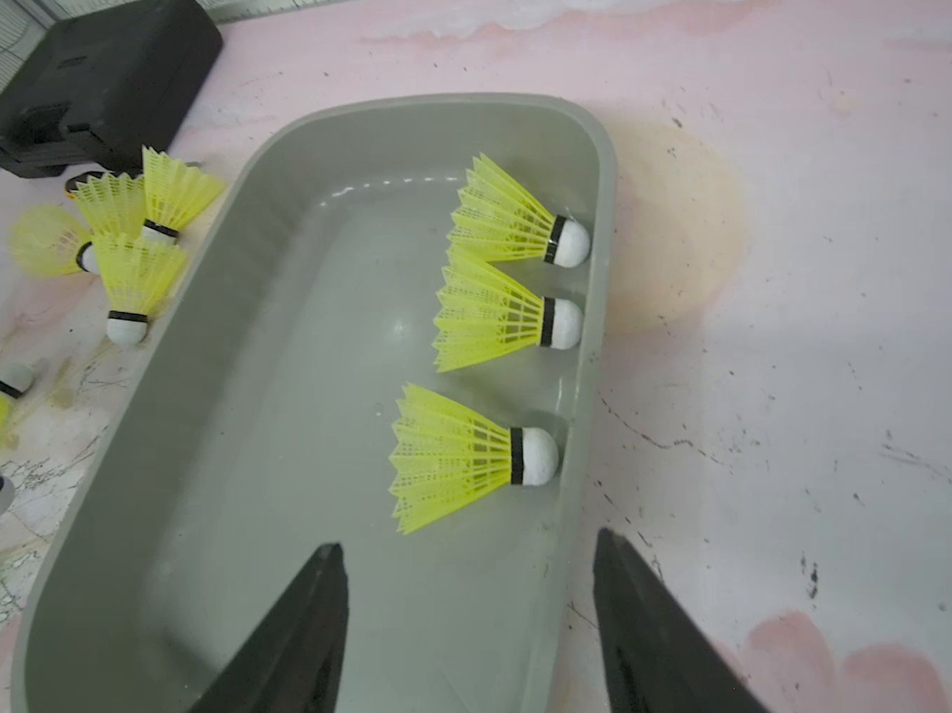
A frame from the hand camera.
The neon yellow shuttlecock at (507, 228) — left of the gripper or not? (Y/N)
N

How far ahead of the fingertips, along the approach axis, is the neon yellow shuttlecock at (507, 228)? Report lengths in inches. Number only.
7.5

